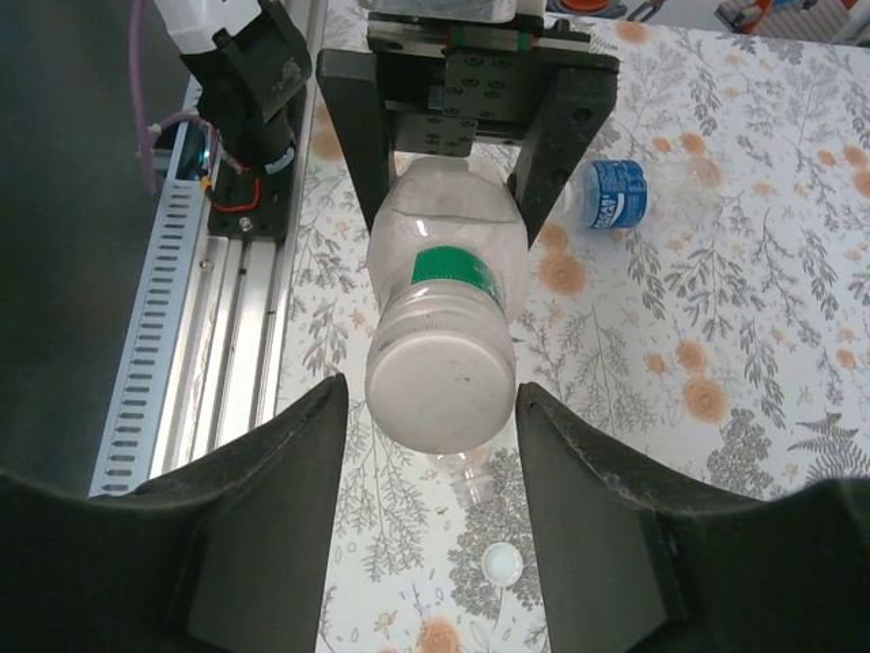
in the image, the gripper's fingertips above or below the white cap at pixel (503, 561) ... above
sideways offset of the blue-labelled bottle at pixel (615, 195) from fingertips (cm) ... right by 16.2
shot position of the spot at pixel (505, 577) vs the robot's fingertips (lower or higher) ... lower
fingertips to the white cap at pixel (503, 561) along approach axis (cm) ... 4.5
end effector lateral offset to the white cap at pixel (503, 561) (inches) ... right by 2.1
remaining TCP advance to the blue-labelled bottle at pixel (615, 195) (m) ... 0.325
